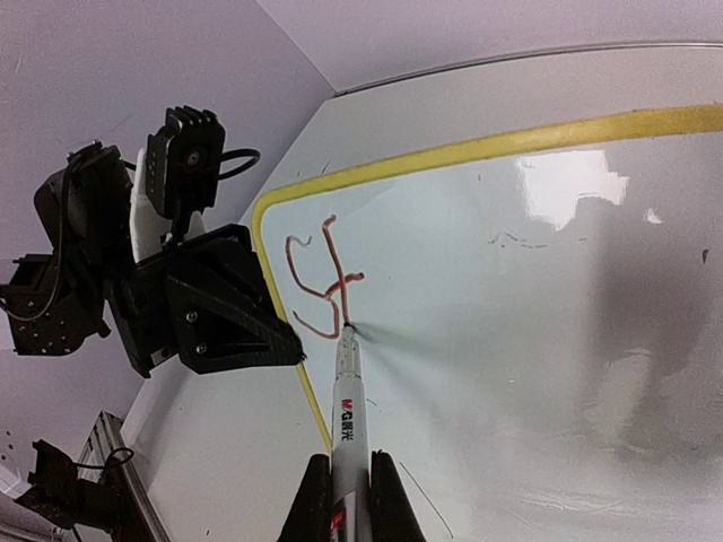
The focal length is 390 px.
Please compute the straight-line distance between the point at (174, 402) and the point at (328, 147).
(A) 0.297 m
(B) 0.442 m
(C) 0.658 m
(B) 0.442 m

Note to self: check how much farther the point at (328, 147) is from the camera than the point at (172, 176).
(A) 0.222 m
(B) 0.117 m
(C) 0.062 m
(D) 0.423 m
(D) 0.423 m

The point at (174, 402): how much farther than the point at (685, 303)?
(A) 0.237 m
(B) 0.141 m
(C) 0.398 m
(C) 0.398 m

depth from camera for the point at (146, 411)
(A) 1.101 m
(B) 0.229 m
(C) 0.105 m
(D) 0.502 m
(D) 0.502 m

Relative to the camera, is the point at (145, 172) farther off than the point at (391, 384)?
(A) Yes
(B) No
(A) Yes

